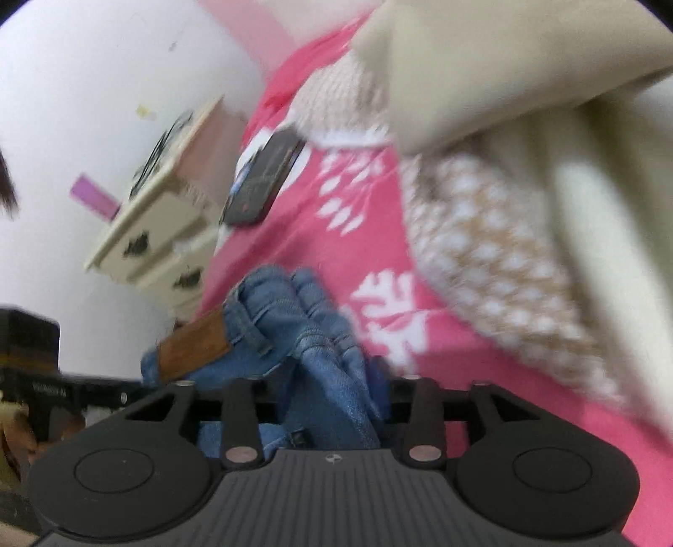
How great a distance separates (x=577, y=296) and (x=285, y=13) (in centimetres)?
72.8

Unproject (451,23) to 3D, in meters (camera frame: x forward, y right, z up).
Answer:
(0.086, 0.047, 0.103)

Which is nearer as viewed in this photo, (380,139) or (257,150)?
(380,139)

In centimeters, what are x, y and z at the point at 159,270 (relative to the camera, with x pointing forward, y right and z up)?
(77.9, -47.5, 3.7)

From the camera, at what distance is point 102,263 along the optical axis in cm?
72.2

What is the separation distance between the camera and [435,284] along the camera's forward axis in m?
0.150

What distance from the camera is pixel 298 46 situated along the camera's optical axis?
552 millimetres

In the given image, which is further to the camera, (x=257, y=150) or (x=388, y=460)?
(x=257, y=150)

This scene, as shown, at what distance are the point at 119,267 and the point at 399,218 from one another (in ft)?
2.736

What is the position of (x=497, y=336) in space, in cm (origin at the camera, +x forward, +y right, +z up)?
(13.4, 7.9, -2.5)

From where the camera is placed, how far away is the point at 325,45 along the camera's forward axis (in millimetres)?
482

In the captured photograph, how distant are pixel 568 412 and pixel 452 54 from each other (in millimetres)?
164

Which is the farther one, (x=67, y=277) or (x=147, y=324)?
(x=147, y=324)

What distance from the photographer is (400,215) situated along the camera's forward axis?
0.218 meters

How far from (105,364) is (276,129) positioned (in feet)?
3.319

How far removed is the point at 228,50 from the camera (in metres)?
0.621

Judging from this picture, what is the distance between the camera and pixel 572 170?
0.296 feet

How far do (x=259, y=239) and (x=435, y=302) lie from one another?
0.199m

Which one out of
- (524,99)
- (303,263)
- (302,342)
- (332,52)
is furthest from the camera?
(332,52)

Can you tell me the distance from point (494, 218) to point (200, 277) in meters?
0.827

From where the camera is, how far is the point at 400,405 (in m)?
0.085

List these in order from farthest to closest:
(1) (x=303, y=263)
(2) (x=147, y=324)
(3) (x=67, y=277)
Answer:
(2) (x=147, y=324), (3) (x=67, y=277), (1) (x=303, y=263)

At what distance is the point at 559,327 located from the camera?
11.4 cm
